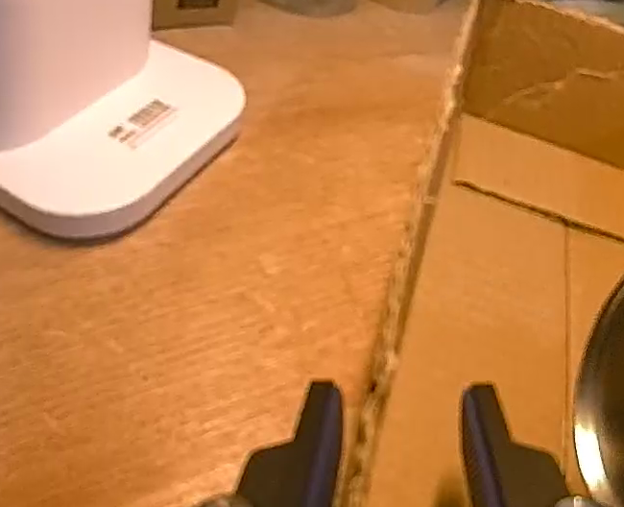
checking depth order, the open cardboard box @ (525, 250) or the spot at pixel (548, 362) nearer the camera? It looks like the spot at pixel (548, 362) is nearer.
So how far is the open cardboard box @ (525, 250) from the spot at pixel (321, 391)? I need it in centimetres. About 12.1 cm apart.
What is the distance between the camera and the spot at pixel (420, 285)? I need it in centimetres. That's 18.3 cm.
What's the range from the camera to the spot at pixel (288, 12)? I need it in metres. I'd estimate 0.312 m.
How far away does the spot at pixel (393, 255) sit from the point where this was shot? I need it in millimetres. Approximately 195 mm.
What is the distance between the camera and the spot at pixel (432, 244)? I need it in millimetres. Estimated at 198 mm.
